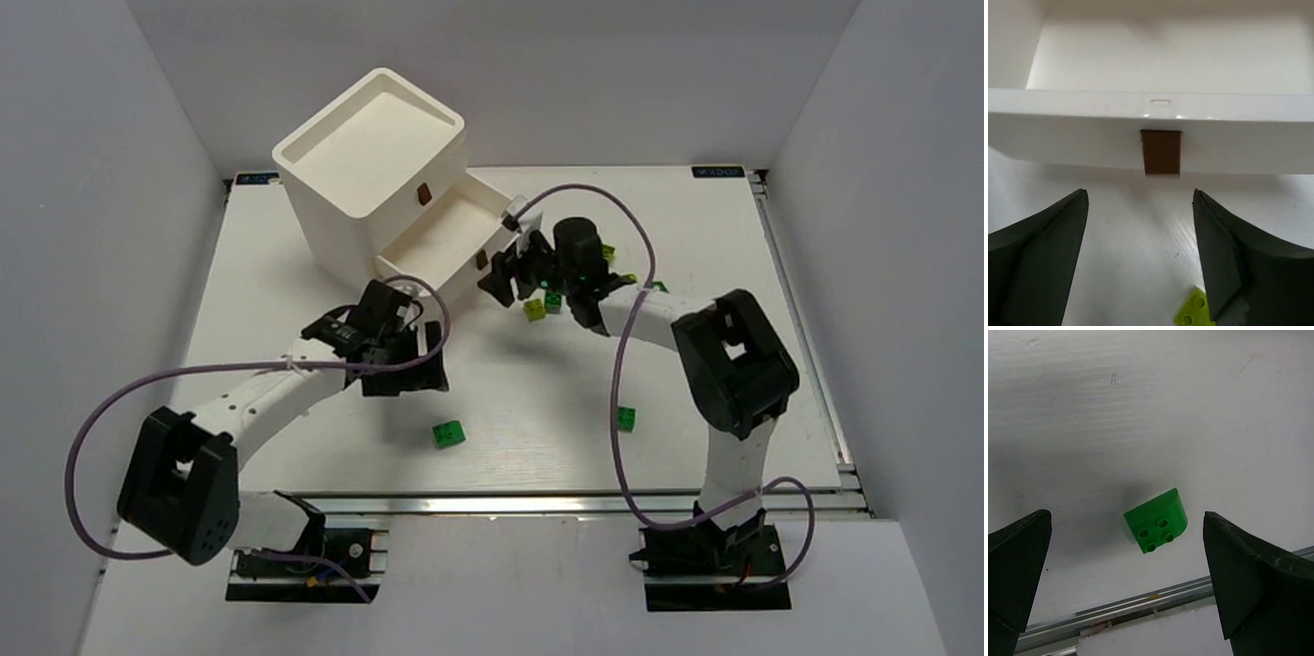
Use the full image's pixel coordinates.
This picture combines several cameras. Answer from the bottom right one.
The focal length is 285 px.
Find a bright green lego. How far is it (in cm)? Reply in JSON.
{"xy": [1158, 520], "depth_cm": 21.3}
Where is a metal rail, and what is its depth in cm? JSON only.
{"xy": [1199, 587], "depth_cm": 30.2}
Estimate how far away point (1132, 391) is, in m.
0.184
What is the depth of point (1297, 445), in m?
0.247
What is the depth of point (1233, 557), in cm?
10.2
